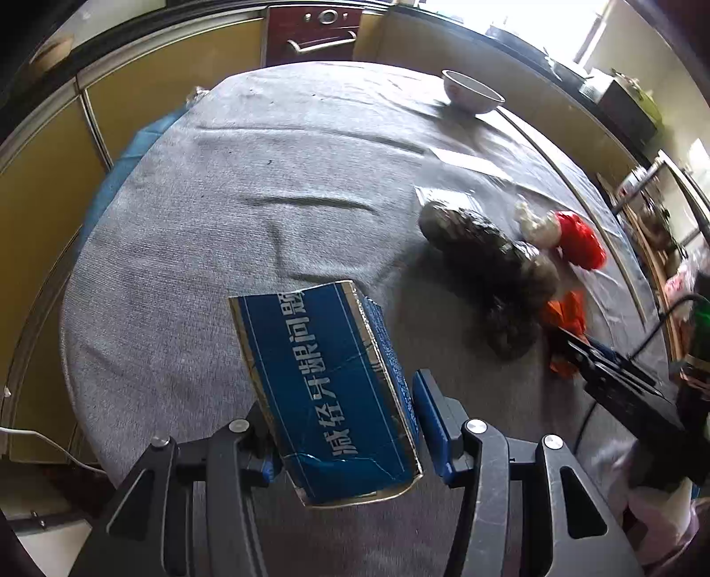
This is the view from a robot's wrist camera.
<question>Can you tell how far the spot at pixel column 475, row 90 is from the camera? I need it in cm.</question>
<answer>34.9 cm</answer>
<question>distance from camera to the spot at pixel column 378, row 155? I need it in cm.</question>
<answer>24.6 cm</answer>
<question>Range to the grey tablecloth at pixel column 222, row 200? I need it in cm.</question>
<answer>18.9 cm</answer>
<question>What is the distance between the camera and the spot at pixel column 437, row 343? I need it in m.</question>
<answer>0.172 m</answer>
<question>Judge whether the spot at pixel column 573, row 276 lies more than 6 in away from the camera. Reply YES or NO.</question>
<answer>YES</answer>
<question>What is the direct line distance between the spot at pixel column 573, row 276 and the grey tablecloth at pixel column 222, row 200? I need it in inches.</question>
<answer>14.2 in</answer>
